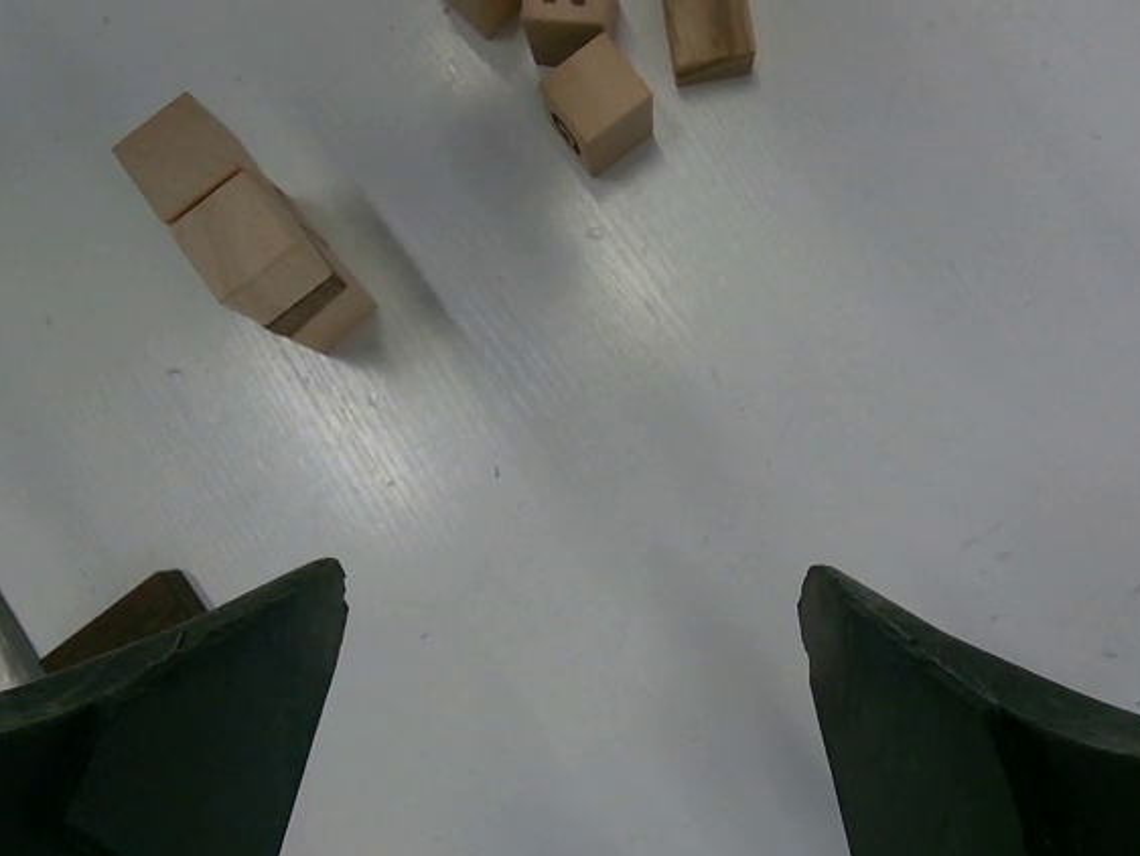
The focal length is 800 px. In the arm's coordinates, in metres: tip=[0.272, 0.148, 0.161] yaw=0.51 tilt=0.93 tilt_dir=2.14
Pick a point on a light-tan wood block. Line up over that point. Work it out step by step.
Light-tan wood block: at (183, 153)
Spot straight below the gripper: (618, 552)
Error right in the image ~ -0.129 m
Error up in the image ~ 0.124 m
Image right, in the arm's axes = (cos(yaw), sin(yaw)) = (cos(0.51), sin(0.51)) = (0.873, 0.488)
Image up, in the arm's axes = (-sin(yaw), cos(yaw)) = (-0.488, 0.873)
Move = error right * image right + error up * image up = -0.129 * (0.873, 0.488) + 0.124 * (-0.488, 0.873) = (-0.173, 0.045) m
Target = tip + move = (0.272, 0.148) + (-0.173, 0.045) = (0.099, 0.193) m
Length of the move = sqrt((-0.173)**2 + 0.045**2) = 0.179 m
Already lined up (within 0.02 m)? 0.179 >= 0.02, so no
